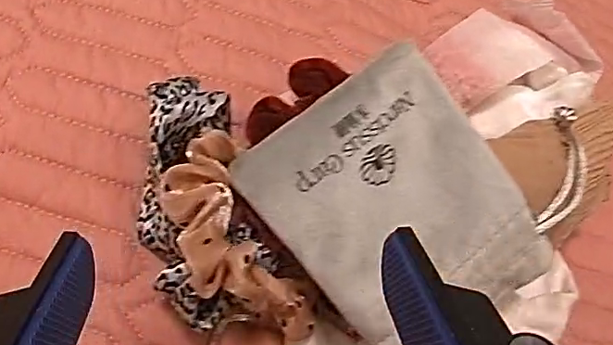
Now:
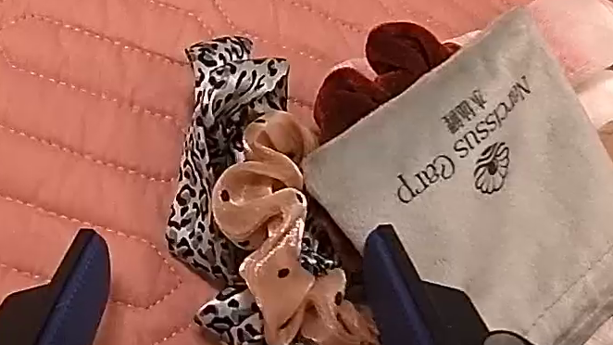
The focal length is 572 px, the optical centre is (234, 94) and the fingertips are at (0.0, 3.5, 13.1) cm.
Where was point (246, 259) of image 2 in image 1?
[181, 233]
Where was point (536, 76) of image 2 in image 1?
[419, 92]
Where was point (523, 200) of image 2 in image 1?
[411, 190]
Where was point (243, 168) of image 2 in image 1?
[180, 169]
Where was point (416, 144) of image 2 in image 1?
[311, 147]
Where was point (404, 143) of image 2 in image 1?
[302, 147]
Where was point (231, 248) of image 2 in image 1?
[175, 229]
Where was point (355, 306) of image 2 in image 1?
[273, 274]
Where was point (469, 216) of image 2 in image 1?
[359, 202]
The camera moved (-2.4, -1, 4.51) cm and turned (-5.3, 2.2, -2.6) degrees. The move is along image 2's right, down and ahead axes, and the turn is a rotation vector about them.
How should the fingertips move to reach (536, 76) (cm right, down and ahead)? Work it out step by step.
Same point in image 1: (419, 92)
Lens distortion: too large to triangulate
Depth ≈ 11.8 cm
Right of the camera ≈ 6.9 cm
Down from the camera ≈ -0.4 cm
Offset = (right, down, depth) - fingertips = (6.9, -0.4, 11.8) - (0.0, 3.5, 13.1) = (6.9, -3.9, -1.3) cm
Between the fingers? no
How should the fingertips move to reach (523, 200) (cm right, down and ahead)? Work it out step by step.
Same point in image 1: (411, 190)
Lens distortion: too large to triangulate
Depth ≈ 11.6 cm
Right of the camera ≈ 6.5 cm
Down from the camera ≈ 2.4 cm
Offset = (right, down, depth) - fingertips = (6.5, 2.4, 11.6) - (0.0, 3.5, 13.1) = (6.5, -1.1, -1.5) cm
Between the fingers? no
